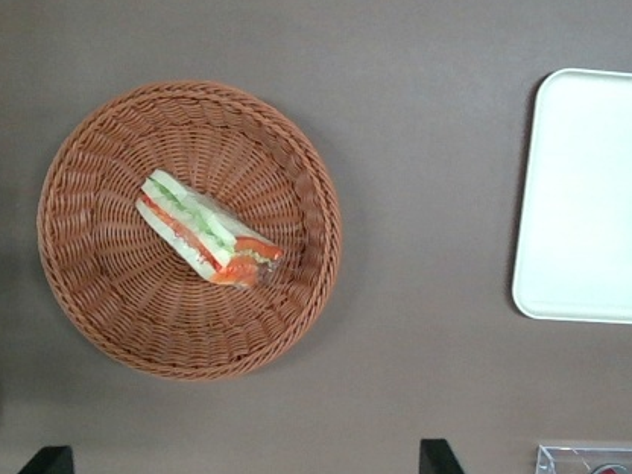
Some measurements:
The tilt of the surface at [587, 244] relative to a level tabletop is 1°.
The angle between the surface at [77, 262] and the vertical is 42°.
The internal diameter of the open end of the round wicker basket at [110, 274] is 27.5 cm.
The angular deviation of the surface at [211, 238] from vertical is 59°.
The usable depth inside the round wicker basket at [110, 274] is 5.2 cm.
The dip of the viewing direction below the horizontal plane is 83°.
